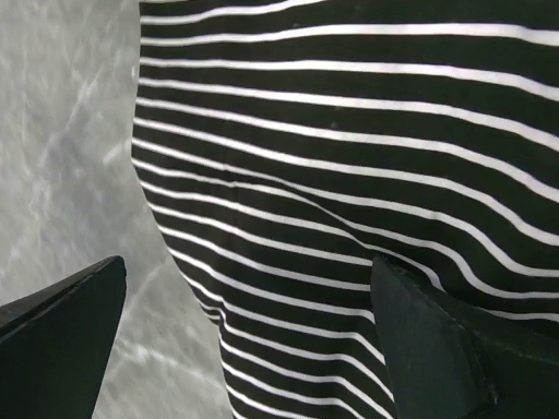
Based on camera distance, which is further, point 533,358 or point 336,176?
point 336,176

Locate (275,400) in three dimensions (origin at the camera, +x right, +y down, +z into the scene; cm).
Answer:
(-0.2, 8.2, 18.3)

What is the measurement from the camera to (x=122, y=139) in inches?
9.79

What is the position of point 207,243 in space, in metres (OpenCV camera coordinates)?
(-0.032, 0.015, 0.192)

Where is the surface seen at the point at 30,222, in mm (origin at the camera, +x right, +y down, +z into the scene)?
(-223, 11, 372)

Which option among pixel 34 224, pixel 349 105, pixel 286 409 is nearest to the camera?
pixel 349 105

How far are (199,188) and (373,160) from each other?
0.284 feet

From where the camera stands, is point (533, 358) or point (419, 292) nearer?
point (533, 358)

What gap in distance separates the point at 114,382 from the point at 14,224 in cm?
18.9

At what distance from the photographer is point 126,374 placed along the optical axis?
12.09 inches

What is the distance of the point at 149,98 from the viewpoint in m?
0.206

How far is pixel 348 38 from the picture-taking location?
0.448 ft

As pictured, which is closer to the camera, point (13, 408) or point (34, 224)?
point (13, 408)

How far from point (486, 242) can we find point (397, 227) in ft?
0.085

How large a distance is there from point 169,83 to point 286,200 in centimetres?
8.3

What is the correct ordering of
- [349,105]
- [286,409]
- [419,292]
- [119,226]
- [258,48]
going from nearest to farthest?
1. [419,292]
2. [349,105]
3. [258,48]
4. [286,409]
5. [119,226]

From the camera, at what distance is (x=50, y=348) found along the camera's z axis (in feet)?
0.312

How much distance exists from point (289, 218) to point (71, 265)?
0.243m

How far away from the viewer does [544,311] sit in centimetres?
11.6

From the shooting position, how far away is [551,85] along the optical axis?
4.17 inches

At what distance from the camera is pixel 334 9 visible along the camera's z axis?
5.44 inches

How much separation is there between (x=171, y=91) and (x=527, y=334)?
0.167 metres

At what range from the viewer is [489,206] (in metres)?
0.119
